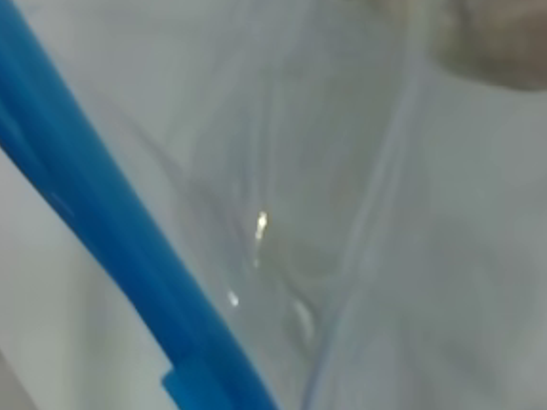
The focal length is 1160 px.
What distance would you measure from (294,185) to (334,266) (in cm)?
4.0

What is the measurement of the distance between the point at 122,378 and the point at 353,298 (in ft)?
0.799

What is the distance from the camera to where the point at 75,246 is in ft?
2.155

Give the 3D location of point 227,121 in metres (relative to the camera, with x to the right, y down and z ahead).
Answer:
(-0.019, -0.034, 0.473)

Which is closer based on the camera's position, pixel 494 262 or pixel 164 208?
pixel 494 262

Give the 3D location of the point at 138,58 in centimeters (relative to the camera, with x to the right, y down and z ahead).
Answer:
(-6.3, -6.8, 54.8)

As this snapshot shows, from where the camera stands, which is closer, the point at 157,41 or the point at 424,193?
the point at 424,193

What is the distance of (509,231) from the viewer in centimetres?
32.7

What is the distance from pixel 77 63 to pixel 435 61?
12.30 inches

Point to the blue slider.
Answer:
[202,399]

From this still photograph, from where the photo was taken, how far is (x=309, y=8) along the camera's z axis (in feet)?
1.359

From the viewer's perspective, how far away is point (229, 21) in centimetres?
46.2

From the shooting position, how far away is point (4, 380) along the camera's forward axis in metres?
1.397

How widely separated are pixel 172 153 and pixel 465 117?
0.675 ft

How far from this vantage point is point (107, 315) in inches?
24.33

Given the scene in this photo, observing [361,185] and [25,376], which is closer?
[361,185]

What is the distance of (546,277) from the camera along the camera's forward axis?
1.036 feet

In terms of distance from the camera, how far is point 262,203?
45.2cm
